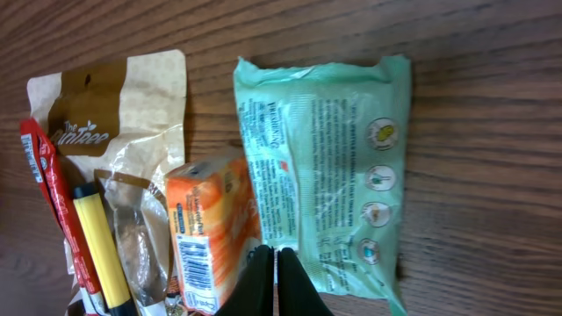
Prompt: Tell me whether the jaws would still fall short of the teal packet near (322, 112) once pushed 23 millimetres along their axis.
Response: Yes

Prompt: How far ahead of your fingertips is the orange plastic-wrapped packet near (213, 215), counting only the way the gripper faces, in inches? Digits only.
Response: 1.1

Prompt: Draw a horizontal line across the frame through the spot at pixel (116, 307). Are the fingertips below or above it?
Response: Above

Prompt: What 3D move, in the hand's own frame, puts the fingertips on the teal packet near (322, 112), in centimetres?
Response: right: 1.8, up: 4.0 and forward: 3.9

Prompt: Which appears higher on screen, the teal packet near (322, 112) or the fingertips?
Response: The teal packet near (322, 112)

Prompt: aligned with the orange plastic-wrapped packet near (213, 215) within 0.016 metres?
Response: No

